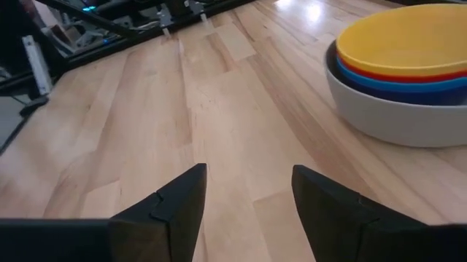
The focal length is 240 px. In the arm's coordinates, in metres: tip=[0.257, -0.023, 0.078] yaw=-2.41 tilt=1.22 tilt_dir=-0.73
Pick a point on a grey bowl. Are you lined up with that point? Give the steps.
Grey bowl: at (394, 109)
Where the gripper would land, going straight down: (282, 252)
Gap right in the picture ~ 0.096 m
Gap up in the picture ~ 0.065 m
Picture right, in the arm's axes = (cos(yaw), sin(yaw)) = (cos(-2.41), sin(-2.41)) = (-0.744, -0.668)
Picture up, in the arm's axes = (-sin(yaw), cos(yaw)) = (0.668, -0.744)
Move = gap right * picture right + gap up * picture up = 0.096 * (-0.744, -0.668) + 0.065 * (0.668, -0.744) = (-0.028, -0.112) m
Goal = tip + move = (0.257, -0.023) + (-0.028, -0.112) = (0.229, -0.135) m
Length of the move = sqrt((-0.028)**2 + (-0.112)**2) = 0.115 m
Lined up (within 0.02 m)? 0.115 >= 0.02, so no
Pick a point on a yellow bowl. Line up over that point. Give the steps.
Yellow bowl: at (408, 39)
Where the gripper would land, going straight down: (282, 252)
Gap right in the picture ~ 0.155 m
Gap up in the picture ~ 0.159 m
Picture right, in the arm's axes = (cos(yaw), sin(yaw)) = (cos(-2.41), sin(-2.41)) = (-0.744, -0.668)
Picture up, in the arm's axes = (-sin(yaw), cos(yaw)) = (0.668, -0.744)
Move = gap right * picture right + gap up * picture up = 0.155 * (-0.744, -0.668) + 0.159 * (0.668, -0.744) = (-0.009, -0.222) m
Goal = tip + move = (0.257, -0.023) + (-0.009, -0.222) = (0.248, -0.245) m
Length of the move = sqrt((-0.009)**2 + (-0.222)**2) = 0.222 m
Lined up to begin with (within 0.02 m)? 0.222 >= 0.02, so no
